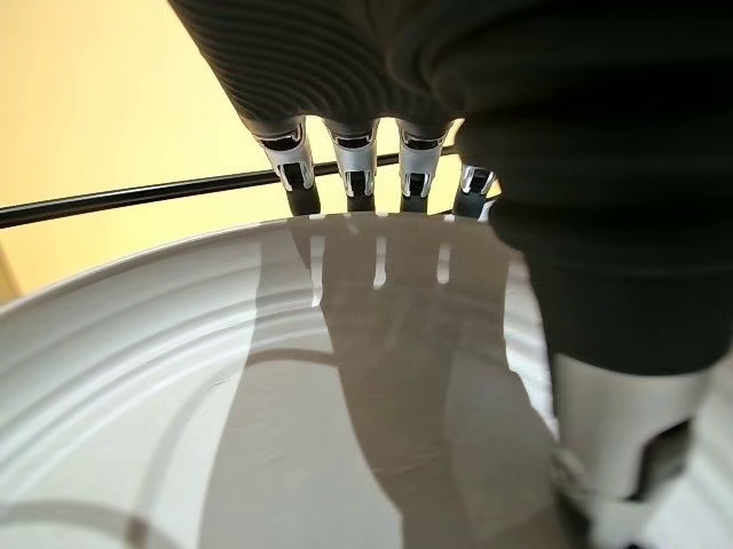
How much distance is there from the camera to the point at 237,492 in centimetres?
8.7

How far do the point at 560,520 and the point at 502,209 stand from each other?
0.07 metres

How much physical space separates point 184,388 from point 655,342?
11.0 centimetres

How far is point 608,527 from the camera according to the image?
7.4 centimetres

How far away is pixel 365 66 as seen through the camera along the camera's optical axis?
0.244 ft

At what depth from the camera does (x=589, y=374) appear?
0.06m

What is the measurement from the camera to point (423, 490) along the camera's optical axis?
88 millimetres

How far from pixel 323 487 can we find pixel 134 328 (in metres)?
0.07

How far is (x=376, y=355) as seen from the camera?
11.4cm

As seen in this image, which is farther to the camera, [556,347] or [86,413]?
[86,413]

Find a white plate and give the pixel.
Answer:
[285, 436]

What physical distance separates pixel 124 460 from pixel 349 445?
0.182ft

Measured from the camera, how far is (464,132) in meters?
0.06

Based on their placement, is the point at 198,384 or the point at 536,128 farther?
the point at 198,384

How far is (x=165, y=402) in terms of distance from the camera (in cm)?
9.9

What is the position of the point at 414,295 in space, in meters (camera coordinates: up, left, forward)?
(0.000, -0.014, 0.123)

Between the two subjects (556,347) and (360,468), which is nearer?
(556,347)

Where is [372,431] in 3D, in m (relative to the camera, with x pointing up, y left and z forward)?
(-0.037, 0.000, 0.098)
